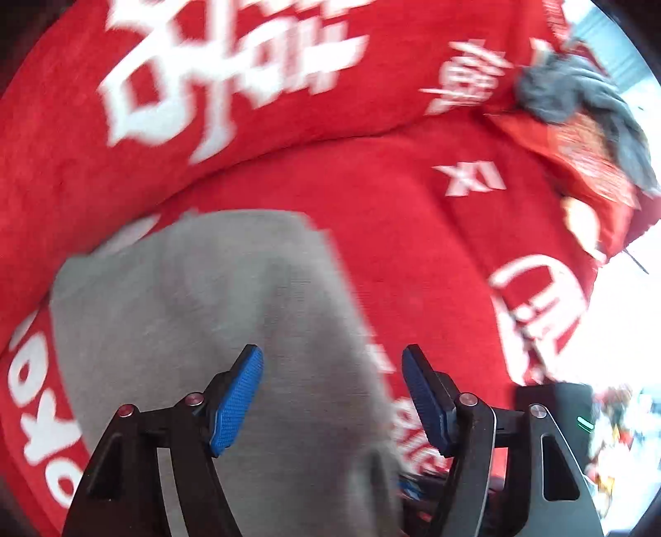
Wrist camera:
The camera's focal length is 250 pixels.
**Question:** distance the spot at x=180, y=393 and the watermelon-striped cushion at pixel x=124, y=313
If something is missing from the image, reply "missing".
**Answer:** missing

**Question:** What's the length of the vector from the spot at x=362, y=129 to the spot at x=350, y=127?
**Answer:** 23 millimetres

